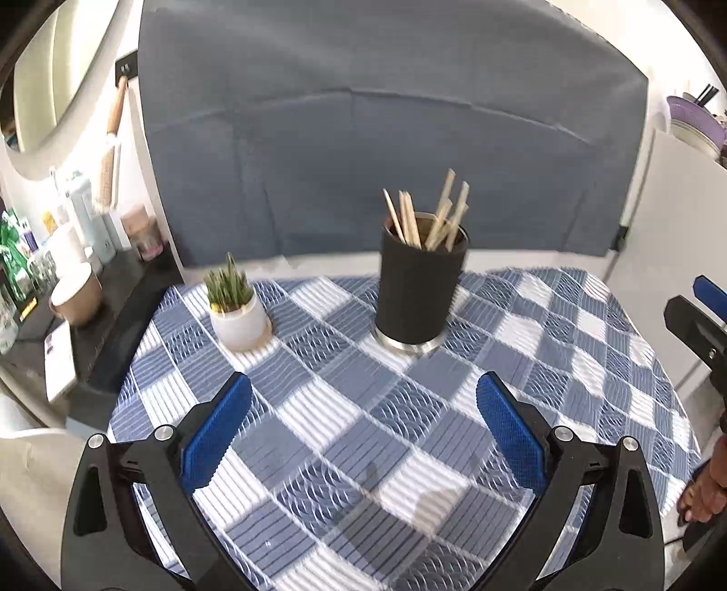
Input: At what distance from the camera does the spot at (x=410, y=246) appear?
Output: 28.1 centimetres.
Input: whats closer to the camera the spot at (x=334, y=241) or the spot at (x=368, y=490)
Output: The spot at (x=368, y=490).
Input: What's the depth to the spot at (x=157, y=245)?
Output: 43.7 centimetres.
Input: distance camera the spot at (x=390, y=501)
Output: 22.3 centimetres.
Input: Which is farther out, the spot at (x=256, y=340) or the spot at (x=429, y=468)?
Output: The spot at (x=256, y=340).
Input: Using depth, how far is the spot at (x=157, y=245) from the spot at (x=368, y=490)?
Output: 54.5 centimetres.
